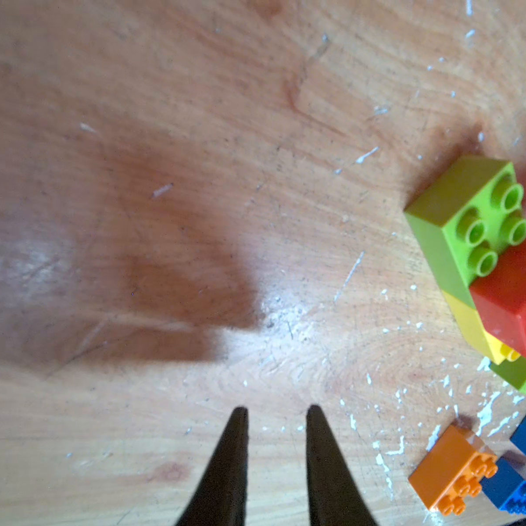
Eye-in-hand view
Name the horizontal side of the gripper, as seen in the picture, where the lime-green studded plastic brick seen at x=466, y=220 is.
right
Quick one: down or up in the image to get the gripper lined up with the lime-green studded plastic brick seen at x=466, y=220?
up
